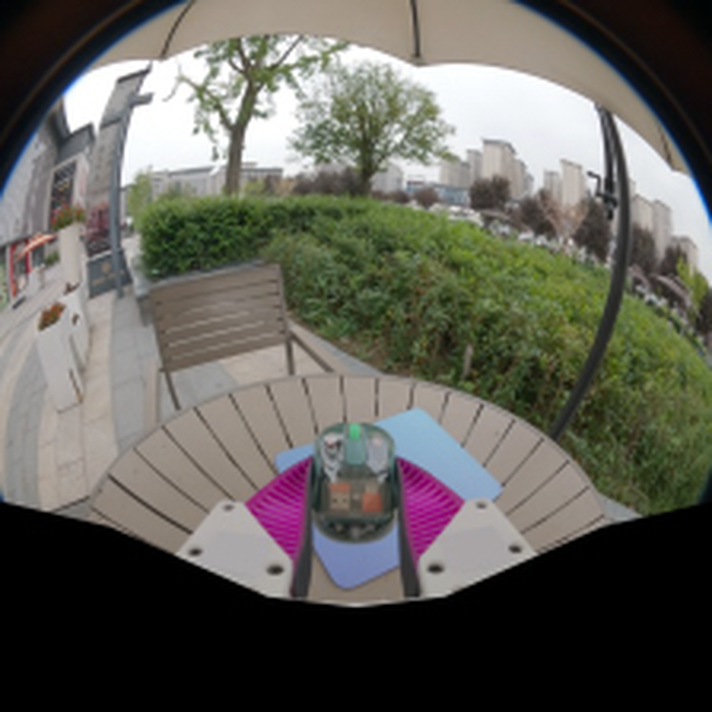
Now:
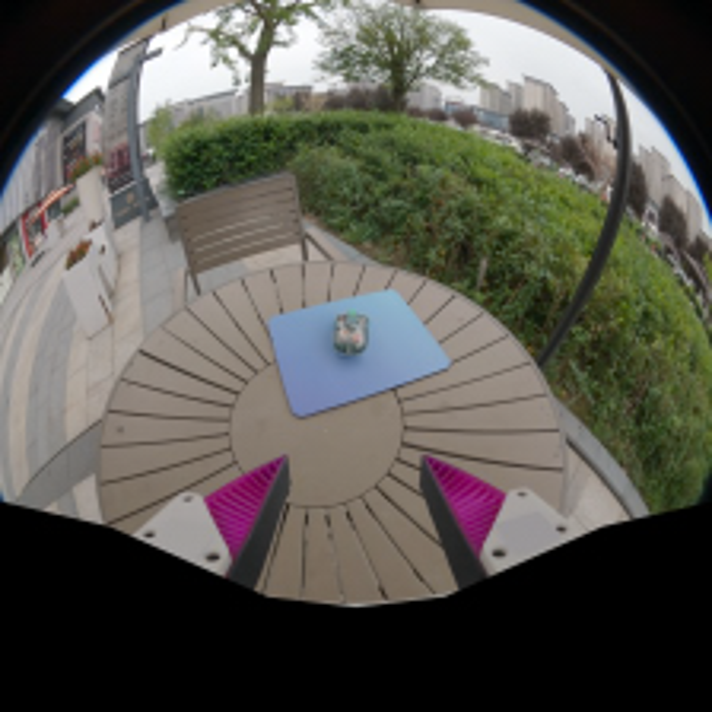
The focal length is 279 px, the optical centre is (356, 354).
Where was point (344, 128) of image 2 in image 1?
[317, 214]
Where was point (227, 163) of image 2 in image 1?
[201, 246]
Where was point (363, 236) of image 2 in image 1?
[341, 331]
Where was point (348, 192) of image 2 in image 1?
[323, 284]
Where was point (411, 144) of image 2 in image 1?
[385, 230]
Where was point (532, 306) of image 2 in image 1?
[523, 387]
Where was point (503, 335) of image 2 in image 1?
[539, 439]
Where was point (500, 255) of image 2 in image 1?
[487, 340]
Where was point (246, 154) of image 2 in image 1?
[220, 237]
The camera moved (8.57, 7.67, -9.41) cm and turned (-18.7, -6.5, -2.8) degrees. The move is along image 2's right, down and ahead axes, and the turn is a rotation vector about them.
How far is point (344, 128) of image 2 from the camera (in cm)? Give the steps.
Match in image 1: (317, 214)
Lens distortion: too large to triangulate
Estimated depth ~ 249.8 cm
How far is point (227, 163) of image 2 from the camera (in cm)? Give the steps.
Match in image 1: (201, 246)
Lens distortion: too large to triangulate
Estimated depth ~ 233.2 cm
